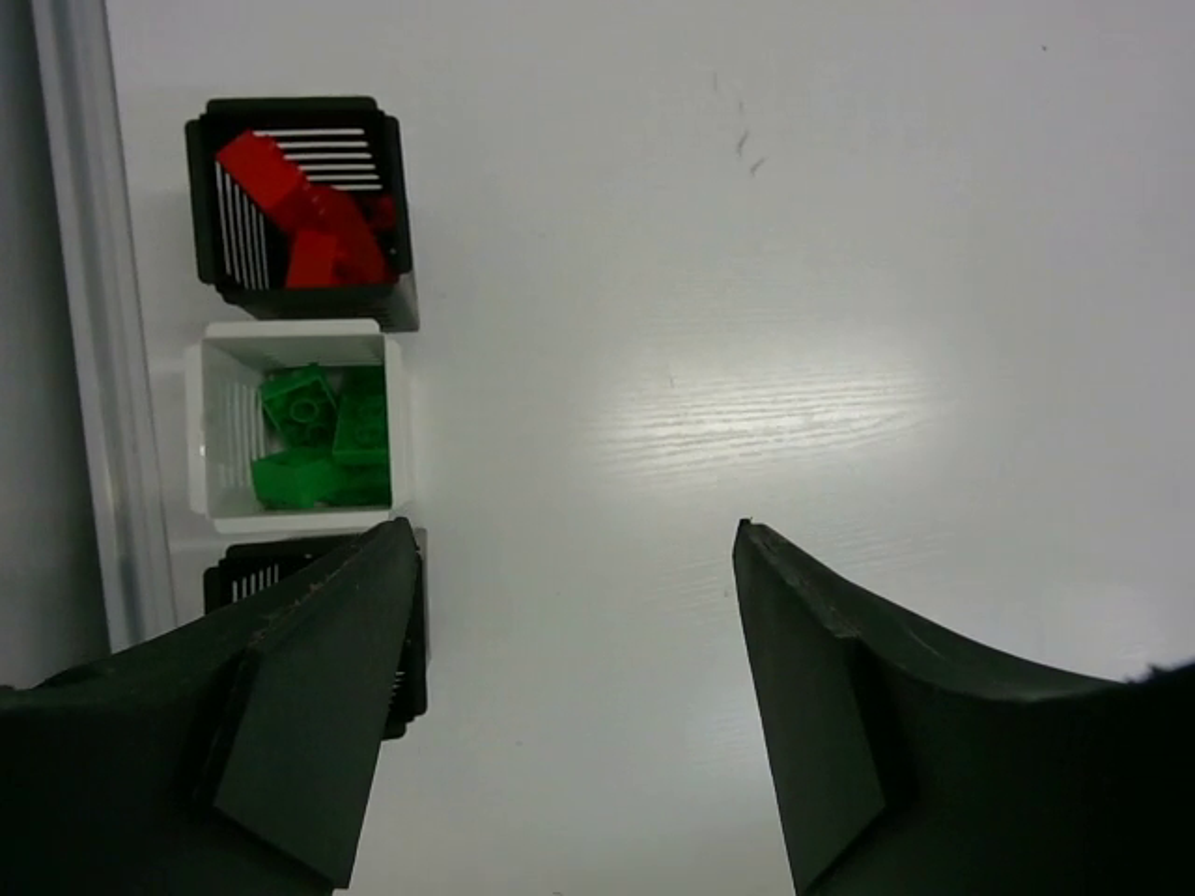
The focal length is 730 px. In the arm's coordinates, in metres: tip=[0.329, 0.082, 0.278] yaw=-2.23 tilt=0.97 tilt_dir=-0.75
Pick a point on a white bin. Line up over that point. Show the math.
White bin: at (234, 355)
Going straight down, the gripper lands at: (530, 524)
Offset right in the image: about -0.135 m
Offset up in the image: about 0.076 m
Image right, in the arm's axes = (cos(yaw), sin(yaw)) = (cos(-2.23), sin(-2.23)) = (-0.612, -0.790)
Image up, in the arm's axes = (-sin(yaw), cos(yaw)) = (0.790, -0.612)
Move = offset right * image right + offset up * image up = -0.135 * (-0.612, -0.790) + 0.076 * (0.790, -0.612) = (0.143, 0.060) m
Goal = tip + move = (0.329, 0.082) + (0.143, 0.060) = (0.472, 0.142) m
Length of the move = sqrt(0.143^2 + 0.060^2) = 0.155 m
Lined up before the move (within 0.02 m)? 0.155 >= 0.02, so no
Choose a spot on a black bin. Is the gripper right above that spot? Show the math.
Black bin: at (346, 144)
Going straight down, the gripper lands at: (530, 524)
Offset right in the image: about -0.087 m
Offset up in the image: about 0.173 m
Image right, in the arm's axes = (cos(yaw), sin(yaw)) = (cos(-2.23), sin(-2.23)) = (-0.612, -0.790)
Image up, in the arm's axes = (-sin(yaw), cos(yaw)) = (0.790, -0.612)
Move = offset right * image right + offset up * image up = -0.087 * (-0.612, -0.790) + 0.173 * (0.790, -0.612) = (0.190, -0.037) m
Goal = tip + move = (0.329, 0.082) + (0.190, -0.037) = (0.519, 0.045) m
Length of the move = sqrt(0.190^2 + (-0.037)^2) = 0.194 m
Lined up (within 0.02 m)? 0.194 >= 0.02, so no
